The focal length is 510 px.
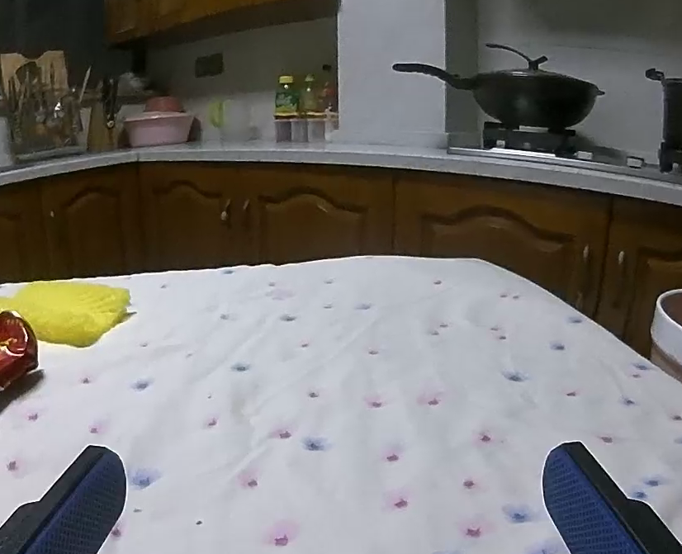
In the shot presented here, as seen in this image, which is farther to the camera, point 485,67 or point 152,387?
point 485,67

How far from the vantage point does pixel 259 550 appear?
198 millimetres

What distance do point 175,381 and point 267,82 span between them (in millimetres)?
1717

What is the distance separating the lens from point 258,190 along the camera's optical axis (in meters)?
1.30

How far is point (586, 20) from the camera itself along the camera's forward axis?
1218mm

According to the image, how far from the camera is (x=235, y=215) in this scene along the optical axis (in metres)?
1.35

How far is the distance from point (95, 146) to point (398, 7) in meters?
1.26

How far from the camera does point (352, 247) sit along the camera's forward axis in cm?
117.8

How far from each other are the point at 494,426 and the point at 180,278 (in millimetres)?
405

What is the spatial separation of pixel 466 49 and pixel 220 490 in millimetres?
1407

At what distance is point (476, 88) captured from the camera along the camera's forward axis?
112.9 cm

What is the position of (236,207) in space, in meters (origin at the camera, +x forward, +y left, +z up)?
(1.343, 0.280, 0.188)

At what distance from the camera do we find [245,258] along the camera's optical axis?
4.431 feet

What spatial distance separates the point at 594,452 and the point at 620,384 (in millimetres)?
99

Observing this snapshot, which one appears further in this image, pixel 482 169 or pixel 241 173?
pixel 241 173

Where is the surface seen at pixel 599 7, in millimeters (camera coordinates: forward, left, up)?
(1183, -745, 784)

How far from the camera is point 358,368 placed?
14.54 inches

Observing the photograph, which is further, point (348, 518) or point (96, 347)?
point (96, 347)

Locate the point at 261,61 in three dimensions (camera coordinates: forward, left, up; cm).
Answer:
(185.0, 30.6, 84.4)

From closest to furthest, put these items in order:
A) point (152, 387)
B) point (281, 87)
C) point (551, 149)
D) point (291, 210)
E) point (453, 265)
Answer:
point (152, 387), point (453, 265), point (551, 149), point (291, 210), point (281, 87)

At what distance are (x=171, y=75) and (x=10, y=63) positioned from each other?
31.78 inches

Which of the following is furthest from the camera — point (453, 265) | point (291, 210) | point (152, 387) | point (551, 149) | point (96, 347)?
point (291, 210)

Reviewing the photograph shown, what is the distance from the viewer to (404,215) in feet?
3.57
